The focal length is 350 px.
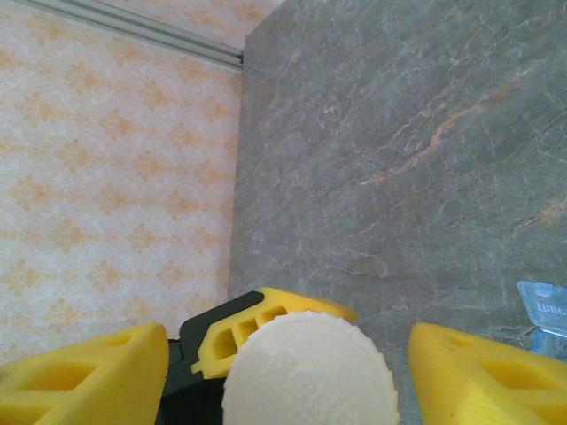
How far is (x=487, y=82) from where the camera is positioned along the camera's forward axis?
27.6 cm

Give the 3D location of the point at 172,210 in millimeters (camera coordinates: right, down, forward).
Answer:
(-235, 1, 708)

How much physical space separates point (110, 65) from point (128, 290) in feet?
1.413

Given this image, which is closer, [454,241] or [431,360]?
[431,360]

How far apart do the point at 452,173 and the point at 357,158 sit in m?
0.121

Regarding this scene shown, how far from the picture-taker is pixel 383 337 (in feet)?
1.143

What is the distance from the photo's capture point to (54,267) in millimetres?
602

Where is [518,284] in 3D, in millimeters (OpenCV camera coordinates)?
(140, 45, 207)

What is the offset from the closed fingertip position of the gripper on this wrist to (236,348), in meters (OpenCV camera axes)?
(-0.022, 0.023, 0.050)

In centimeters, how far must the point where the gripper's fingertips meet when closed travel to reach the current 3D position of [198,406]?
7.3

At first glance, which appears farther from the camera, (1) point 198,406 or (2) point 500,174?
(2) point 500,174

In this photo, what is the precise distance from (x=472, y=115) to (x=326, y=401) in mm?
280

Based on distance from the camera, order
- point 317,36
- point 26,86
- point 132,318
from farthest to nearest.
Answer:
point 132,318, point 26,86, point 317,36

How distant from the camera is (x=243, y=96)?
0.690 meters

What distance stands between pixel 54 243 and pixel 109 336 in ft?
2.088

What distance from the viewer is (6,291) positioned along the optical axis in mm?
568

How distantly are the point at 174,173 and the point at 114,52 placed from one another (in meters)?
0.251

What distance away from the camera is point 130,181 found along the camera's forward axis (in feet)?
2.189

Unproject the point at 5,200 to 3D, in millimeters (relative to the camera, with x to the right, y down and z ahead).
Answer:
(-465, -15, 567)

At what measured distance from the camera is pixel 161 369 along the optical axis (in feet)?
0.293

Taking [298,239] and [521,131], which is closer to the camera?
[521,131]

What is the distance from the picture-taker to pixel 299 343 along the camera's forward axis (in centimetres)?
8.6

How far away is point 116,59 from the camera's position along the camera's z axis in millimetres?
651

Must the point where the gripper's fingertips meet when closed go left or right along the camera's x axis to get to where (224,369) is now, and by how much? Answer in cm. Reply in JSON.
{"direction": "left", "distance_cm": 2.4}

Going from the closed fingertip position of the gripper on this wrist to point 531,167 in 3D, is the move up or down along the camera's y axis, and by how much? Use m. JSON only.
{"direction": "up", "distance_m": 0.065}

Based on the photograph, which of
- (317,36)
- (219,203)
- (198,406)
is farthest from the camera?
(219,203)

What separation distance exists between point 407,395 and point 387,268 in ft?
0.385
